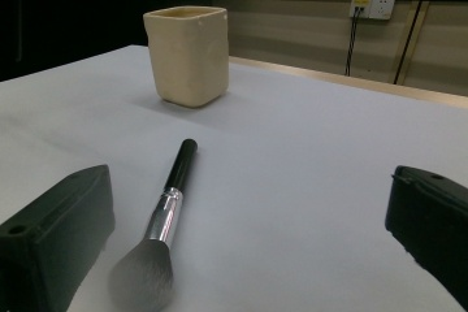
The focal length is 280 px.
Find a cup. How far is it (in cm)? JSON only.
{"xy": [186, 29], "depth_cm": 30.3}
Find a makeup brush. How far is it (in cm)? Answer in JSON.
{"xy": [139, 277], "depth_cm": 15.7}
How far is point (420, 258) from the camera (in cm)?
8.0
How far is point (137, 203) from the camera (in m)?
0.23
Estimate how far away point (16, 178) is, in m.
0.26
